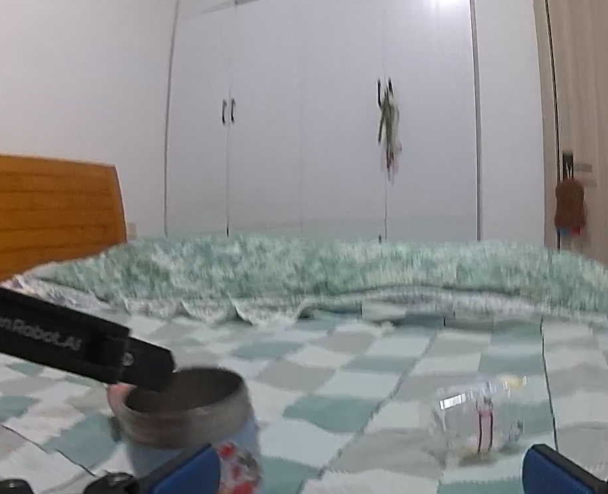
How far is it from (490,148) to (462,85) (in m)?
0.334

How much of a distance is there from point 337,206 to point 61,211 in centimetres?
128.7

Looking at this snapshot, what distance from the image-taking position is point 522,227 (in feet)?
6.713

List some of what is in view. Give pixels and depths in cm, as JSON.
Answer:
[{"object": "folded green duvet", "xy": [372, 273], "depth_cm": 111.3}]

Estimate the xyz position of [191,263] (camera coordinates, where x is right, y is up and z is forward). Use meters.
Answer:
(-0.330, -0.043, 1.427)

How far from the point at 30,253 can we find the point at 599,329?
195.4 centimetres

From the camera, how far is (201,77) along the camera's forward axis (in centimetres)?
269.4

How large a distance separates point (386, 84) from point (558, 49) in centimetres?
84.9

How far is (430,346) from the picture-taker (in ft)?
2.660

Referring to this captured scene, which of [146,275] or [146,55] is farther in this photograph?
[146,55]

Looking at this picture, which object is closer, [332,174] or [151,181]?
[332,174]

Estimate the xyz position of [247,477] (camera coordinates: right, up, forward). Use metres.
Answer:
(-0.035, -0.127, 0.254)

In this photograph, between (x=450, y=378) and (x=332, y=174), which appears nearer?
(x=450, y=378)

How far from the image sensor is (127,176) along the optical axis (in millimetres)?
2501

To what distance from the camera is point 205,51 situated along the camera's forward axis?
2686 millimetres

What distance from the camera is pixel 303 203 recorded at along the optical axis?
2450 mm

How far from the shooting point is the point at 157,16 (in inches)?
104.25

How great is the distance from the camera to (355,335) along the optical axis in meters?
0.901
